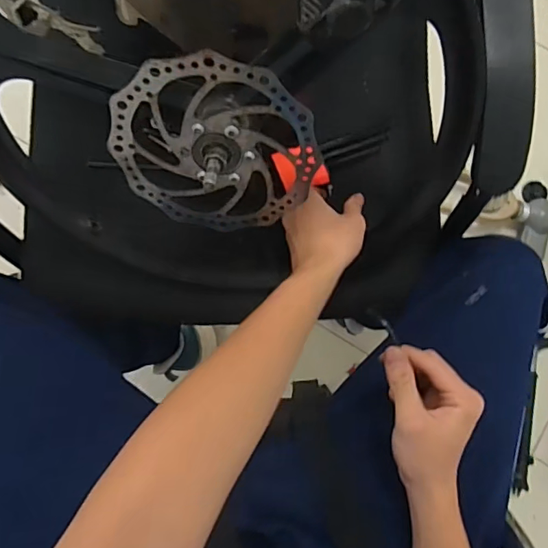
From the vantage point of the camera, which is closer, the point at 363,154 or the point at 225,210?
the point at 225,210

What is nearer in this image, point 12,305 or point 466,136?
point 466,136

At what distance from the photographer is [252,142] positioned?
1.208ft

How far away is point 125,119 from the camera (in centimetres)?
36.3

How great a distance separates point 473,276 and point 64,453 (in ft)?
1.350

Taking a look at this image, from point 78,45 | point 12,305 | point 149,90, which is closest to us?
point 149,90

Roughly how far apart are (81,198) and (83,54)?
6.49 inches

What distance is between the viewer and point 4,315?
0.482 meters

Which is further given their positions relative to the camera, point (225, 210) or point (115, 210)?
point (115, 210)

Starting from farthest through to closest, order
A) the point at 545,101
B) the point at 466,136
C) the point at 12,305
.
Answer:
1. the point at 545,101
2. the point at 12,305
3. the point at 466,136

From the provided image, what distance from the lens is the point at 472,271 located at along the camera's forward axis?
0.465m

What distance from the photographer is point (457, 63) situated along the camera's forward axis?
358mm

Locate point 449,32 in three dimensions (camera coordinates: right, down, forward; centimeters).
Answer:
(13.1, -18.0, 34.4)

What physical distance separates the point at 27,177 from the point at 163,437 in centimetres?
29.4

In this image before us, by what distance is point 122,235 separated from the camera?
0.531 metres

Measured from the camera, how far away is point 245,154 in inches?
14.74

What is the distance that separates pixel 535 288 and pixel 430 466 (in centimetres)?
22.1

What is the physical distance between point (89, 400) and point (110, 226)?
17.2cm

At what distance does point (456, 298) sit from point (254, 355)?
0.220 meters

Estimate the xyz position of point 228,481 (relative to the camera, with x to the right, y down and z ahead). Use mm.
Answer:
(-27, 134, 334)

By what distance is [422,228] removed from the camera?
0.553 metres

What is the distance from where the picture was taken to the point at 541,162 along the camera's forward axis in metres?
0.991

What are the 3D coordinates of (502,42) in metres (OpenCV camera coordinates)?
(0.182, -0.185, 0.363)
